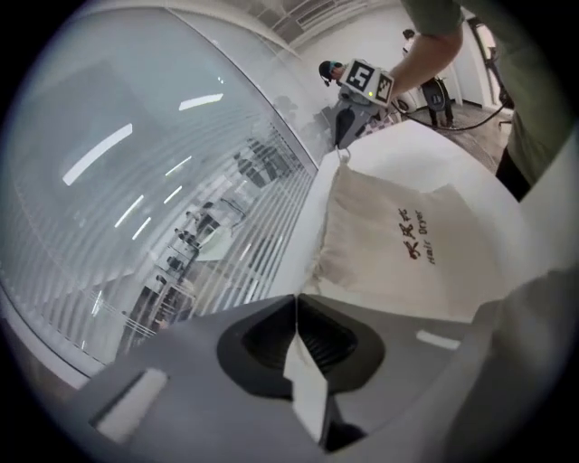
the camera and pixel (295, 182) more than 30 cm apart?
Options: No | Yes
Yes
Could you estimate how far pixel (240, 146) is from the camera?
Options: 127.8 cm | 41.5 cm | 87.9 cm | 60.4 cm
41.5 cm
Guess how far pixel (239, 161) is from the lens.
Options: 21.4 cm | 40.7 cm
40.7 cm
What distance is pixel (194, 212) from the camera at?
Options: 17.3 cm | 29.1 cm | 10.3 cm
29.1 cm
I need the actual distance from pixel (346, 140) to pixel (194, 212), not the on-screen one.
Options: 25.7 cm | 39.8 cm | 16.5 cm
39.8 cm
